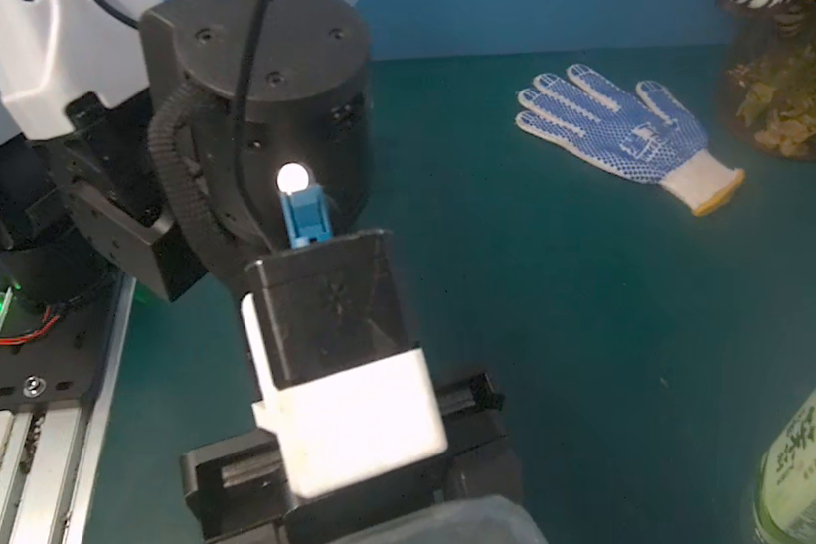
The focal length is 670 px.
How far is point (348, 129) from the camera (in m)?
0.23
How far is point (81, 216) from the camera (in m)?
0.29
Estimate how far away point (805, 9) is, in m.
0.55
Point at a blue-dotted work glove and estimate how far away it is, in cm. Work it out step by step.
Position in the image: (642, 137)
Opposite edges: (534, 80), (741, 179)
Span in the image = √((741 − 534)² + (179 − 80)²) = 229 px
Physical span ≈ 22.6 cm
Distance = focal length × physical span ÷ span in the image = 670 × 22.6 ÷ 229 = 66.1 cm
